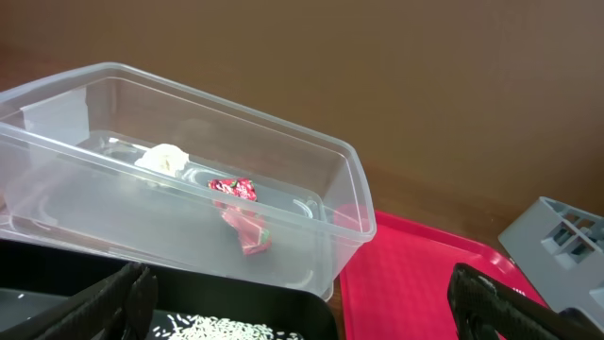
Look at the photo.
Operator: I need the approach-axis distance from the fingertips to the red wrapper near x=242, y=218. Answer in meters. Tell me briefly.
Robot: Around 0.125 metres forward.
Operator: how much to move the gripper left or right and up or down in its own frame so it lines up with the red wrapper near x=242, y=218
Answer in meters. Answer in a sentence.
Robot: Aligning the claw with the red wrapper near x=242, y=218 in the tool frame takes 0.046 metres to the left and 0.064 metres down.
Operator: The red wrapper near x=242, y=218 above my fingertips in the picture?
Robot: Yes.
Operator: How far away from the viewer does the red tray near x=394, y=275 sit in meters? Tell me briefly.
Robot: Close to 0.373 metres.
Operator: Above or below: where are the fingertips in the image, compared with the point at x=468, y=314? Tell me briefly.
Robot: The fingertips appear above the point at x=468, y=314 in the image.
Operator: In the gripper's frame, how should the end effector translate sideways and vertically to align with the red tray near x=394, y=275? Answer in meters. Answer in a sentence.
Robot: The sideways and vertical offset from the gripper's axis to the red tray near x=394, y=275 is 0.113 metres to the right and 0.206 metres down.
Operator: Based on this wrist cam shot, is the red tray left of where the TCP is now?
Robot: No
